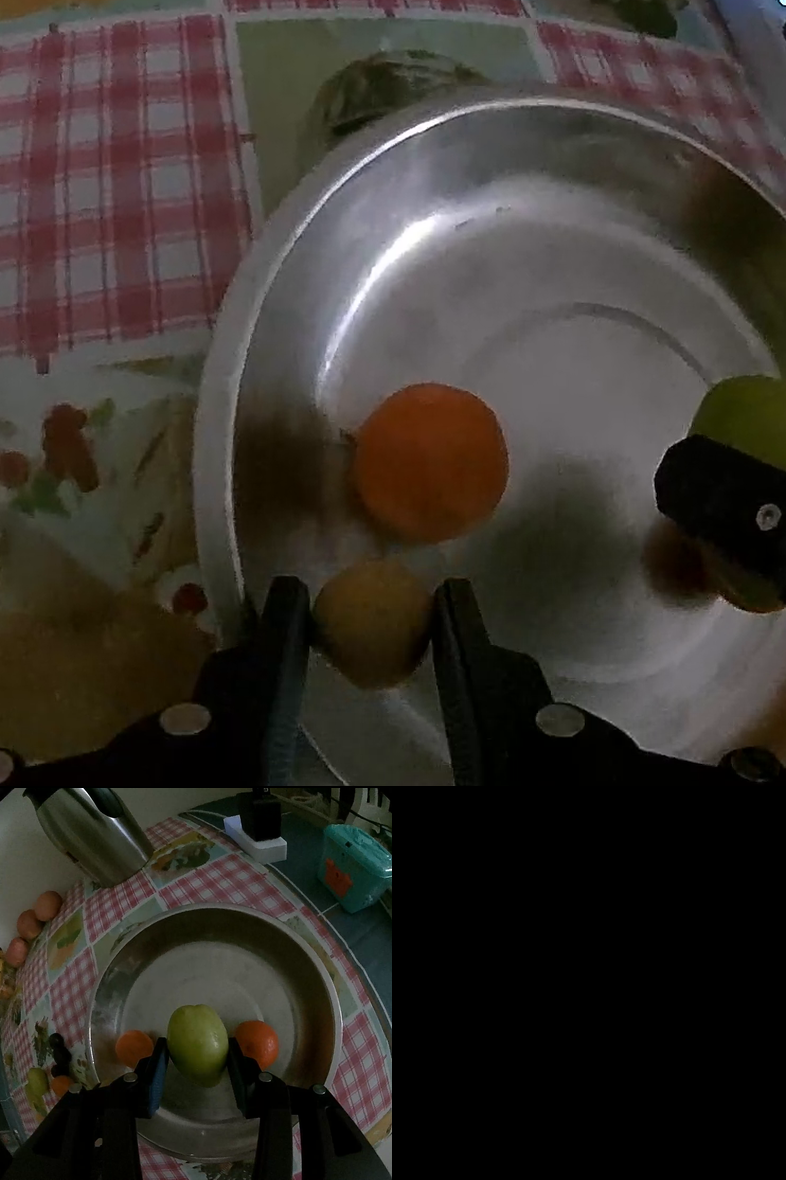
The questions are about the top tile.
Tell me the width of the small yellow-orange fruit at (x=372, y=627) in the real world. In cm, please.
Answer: 2.2 centimetres.
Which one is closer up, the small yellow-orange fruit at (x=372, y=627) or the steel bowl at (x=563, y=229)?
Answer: The small yellow-orange fruit.
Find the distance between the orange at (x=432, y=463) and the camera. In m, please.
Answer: 0.141 metres.
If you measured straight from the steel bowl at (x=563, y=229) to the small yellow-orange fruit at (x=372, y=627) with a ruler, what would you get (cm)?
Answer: 14.6 centimetres.
